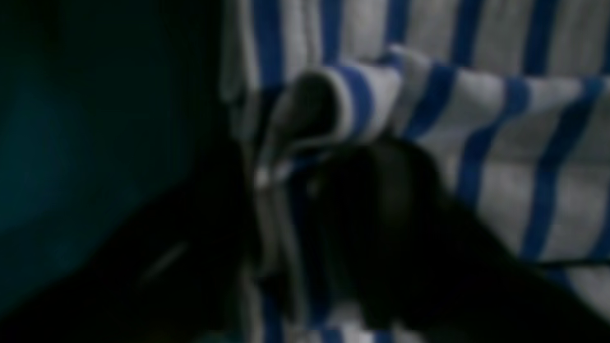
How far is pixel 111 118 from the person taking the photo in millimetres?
117

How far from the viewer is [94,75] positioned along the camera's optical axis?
11.5cm

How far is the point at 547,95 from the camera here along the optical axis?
0.11 m

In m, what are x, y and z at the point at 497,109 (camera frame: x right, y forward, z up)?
(0.047, 0.109, 0.015)

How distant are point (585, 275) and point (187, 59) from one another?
0.12 m

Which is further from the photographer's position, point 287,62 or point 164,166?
point 164,166

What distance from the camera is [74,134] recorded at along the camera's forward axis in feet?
0.38

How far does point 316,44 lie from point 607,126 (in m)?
0.08

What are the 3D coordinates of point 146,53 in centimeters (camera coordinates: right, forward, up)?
(-3.9, 11.5, 2.9)

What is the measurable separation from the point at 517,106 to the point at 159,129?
0.295 feet

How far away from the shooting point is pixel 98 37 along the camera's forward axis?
11.3 centimetres

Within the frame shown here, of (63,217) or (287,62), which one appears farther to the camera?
(63,217)

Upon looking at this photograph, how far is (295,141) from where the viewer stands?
0.10 metres

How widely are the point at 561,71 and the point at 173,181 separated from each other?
4.14 inches

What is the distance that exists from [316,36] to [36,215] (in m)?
0.09

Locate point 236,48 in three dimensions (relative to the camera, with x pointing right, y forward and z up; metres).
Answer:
(-0.015, 0.098, 0.026)

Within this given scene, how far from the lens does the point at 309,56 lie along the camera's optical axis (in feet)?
0.33

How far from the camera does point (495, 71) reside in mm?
112

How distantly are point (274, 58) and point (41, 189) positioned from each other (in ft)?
0.23

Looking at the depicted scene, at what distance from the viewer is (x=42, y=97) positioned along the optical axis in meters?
0.11
